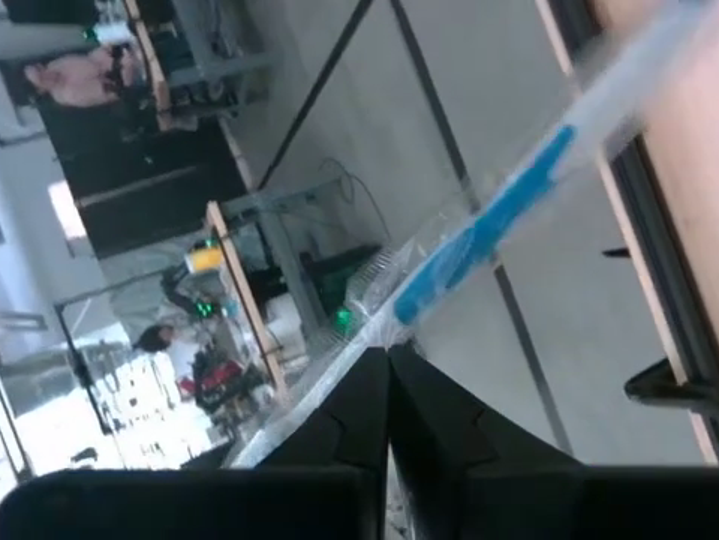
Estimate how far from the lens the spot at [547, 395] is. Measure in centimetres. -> Its depth is about 208.1 centimetres.
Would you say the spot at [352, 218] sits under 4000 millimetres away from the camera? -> Yep
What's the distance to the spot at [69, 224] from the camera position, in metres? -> The camera is 3.757 metres from the spot at [69, 224].
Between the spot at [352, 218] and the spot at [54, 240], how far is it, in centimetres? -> Looks like 242.3 centimetres.
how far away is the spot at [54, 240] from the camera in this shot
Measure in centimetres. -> I'd estimate 374.9 centimetres.
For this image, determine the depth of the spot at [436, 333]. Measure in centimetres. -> Maybe 281.0 centimetres.
